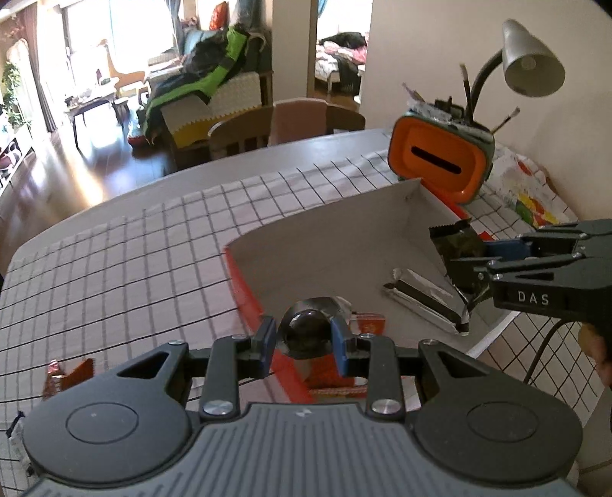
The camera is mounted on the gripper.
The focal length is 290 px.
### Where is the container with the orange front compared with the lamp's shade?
The orange-fronted container is below and to the left of the lamp's shade.

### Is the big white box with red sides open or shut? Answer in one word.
Open

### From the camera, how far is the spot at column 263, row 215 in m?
0.464 metres

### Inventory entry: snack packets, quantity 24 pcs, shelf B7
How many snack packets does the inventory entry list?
The entry lists 24 pcs of snack packets.

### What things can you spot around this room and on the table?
I can see a white box with red sides, several packets, a checked cloth, a desk lamp, an orange-fronted container, chairs and black robotic equipment.

